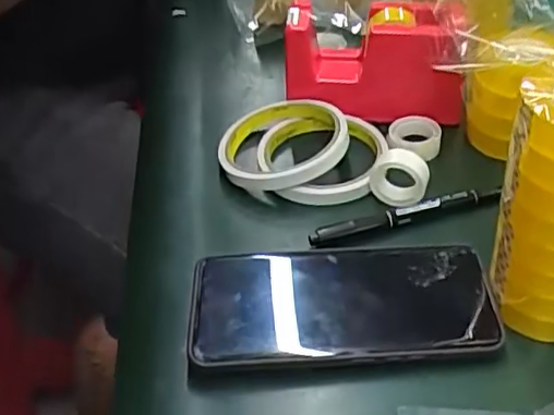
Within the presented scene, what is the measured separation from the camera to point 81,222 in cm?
68.2

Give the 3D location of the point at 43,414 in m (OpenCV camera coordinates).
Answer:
(-0.369, 0.329, 1.088)

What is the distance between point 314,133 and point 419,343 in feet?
0.64

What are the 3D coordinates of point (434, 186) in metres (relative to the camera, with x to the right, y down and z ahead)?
(0.099, -0.013, 0.409)

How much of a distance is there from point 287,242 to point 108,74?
17.60 inches

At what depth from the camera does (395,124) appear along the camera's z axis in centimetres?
44.9

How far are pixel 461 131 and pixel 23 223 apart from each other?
18.60 inches

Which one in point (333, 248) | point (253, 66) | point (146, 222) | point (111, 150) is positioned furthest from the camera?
point (111, 150)

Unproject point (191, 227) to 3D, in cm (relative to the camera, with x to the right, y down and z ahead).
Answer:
(-5.2, 1.2, 40.9)

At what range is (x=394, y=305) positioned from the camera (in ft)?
1.13

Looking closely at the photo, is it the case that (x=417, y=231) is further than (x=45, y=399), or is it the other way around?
(x=45, y=399)

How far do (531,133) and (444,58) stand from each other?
0.15 metres

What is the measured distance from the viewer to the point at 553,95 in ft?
0.87

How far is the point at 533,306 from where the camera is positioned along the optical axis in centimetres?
32.6

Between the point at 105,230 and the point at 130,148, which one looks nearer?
the point at 105,230

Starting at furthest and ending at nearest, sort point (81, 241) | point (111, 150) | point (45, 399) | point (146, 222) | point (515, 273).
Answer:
point (45, 399) → point (111, 150) → point (81, 241) → point (146, 222) → point (515, 273)

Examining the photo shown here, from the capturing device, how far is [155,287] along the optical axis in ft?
1.36

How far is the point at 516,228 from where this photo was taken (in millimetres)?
304

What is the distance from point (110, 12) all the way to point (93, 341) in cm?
35.6

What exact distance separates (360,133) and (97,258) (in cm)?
32.9

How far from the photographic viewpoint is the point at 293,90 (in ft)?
1.55

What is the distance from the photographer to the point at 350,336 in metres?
0.34

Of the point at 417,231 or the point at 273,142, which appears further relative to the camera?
the point at 273,142
